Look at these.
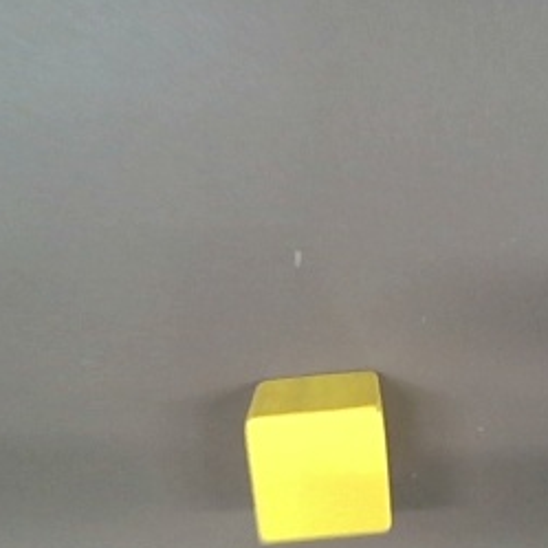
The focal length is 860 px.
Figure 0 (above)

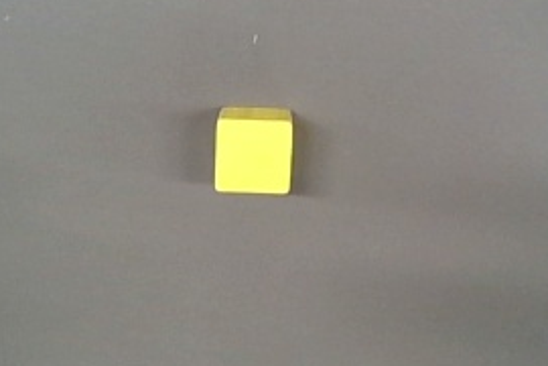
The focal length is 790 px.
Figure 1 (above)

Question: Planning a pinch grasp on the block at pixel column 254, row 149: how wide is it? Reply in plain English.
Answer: The true width of the block at pixel column 254, row 149 is 5.3 centimetres.

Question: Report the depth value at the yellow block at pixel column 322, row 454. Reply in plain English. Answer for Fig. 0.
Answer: The yellow block at pixel column 322, row 454 lies at roughly 31.0 centimetres from the camera.

